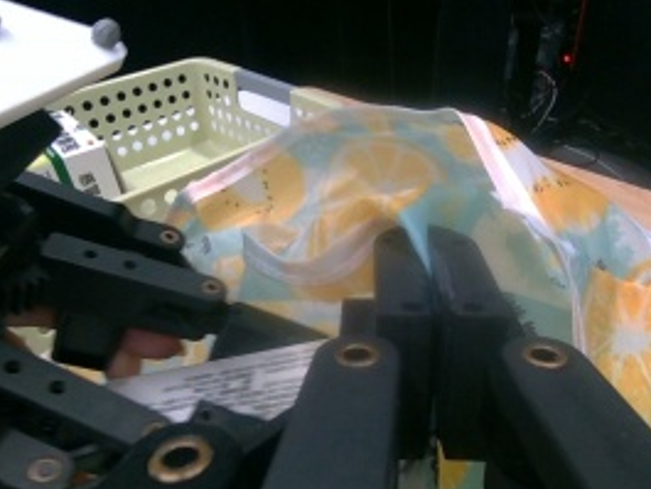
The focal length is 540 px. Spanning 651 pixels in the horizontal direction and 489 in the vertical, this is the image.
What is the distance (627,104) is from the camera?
1690 millimetres

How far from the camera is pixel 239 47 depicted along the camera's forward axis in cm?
144.0

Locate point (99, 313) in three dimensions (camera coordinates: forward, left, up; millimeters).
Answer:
(161, 65, -20)

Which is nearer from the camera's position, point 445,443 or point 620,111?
point 445,443

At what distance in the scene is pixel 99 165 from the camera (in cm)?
37.7

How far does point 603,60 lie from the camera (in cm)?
174.6

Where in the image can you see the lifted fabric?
[409,170]

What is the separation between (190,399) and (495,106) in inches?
66.44

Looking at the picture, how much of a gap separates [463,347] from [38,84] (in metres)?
0.093

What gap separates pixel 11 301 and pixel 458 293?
11.9 cm

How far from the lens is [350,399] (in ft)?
0.203

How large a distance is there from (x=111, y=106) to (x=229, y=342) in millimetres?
398

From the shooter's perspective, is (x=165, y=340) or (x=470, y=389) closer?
(x=470, y=389)

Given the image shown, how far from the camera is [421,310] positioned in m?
0.080

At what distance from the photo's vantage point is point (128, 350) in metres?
0.172

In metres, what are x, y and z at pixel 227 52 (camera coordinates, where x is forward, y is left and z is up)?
(1.419, 0.250, 0.495)

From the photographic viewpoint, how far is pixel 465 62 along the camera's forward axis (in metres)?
1.496

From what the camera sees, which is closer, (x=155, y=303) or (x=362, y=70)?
(x=155, y=303)
